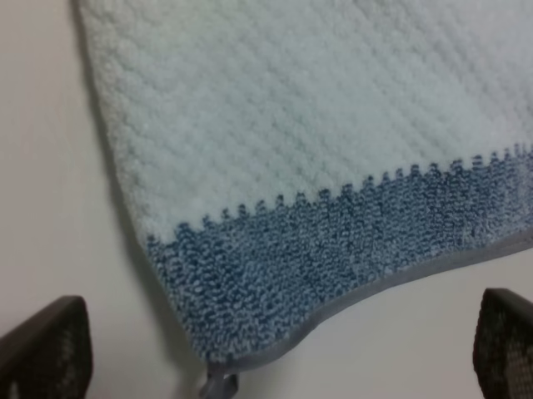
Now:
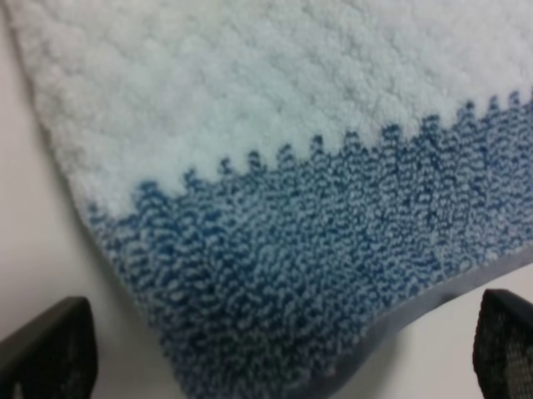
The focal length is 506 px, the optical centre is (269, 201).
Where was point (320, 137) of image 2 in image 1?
[281, 196]
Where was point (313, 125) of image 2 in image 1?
[277, 189]
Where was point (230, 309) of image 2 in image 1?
[229, 297]
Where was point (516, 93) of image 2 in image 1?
[400, 169]
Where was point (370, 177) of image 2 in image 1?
[312, 220]
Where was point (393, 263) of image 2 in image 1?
[326, 275]
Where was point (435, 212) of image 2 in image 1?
[352, 242]
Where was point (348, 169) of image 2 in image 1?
[298, 215]
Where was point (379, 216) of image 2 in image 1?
[318, 245]
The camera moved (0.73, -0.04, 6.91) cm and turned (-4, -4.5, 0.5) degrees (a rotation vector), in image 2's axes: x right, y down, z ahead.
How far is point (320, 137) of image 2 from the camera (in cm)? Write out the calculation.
In image 1: (281, 196)
Lens distortion: small
With the camera's turn undone = (281, 196) rotated by (4, 4.5, -0.5) degrees = (321, 160)
Shift in y = 160 - 137 = 23 px
Pixels from centre = 160 - 201 = -41 px
Depth = (focal length × move down - pixels from centre × move ahead) / shift = (506 × (-0.04) - (-41) × 6.91) / 23 = (-20.24 - (-283.31)) / 23 = 263.07 / 23 = 11.4 cm
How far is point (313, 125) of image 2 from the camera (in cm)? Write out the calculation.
In image 1: (277, 189)
Lens distortion: small
With the camera's turn undone = (277, 189) rotated by (4, 4.5, -0.5) degrees = (317, 153)
Shift in y = 153 - 125 = 28 px
Pixels from centre = 153 - 201 = -48 px
Depth = (focal length × move down - pixels from centre × move ahead) / shift = (506 × (-0.04) - (-48) × 6.91) / 28 = (-20.24 - (-331.68)) / 28 = 311.44 / 28 = 11.1 cm
